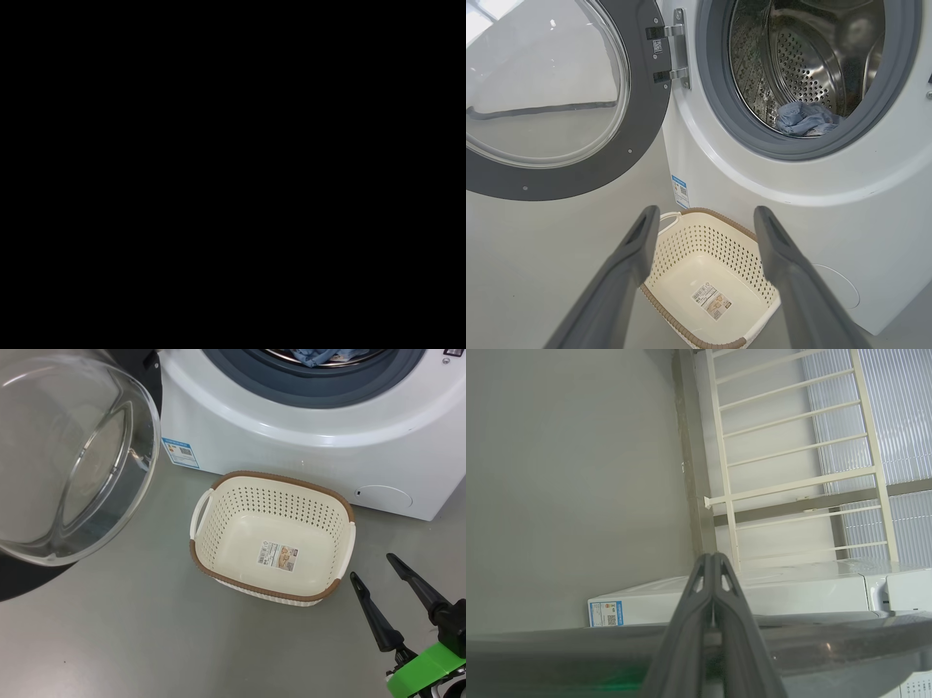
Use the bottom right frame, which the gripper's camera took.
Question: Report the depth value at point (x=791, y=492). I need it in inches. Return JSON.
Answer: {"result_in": 43.8}

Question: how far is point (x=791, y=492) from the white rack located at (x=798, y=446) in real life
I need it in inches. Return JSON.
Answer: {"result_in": 8.9}

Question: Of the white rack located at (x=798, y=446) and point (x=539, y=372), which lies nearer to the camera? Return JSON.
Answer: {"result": "point (x=539, y=372)"}

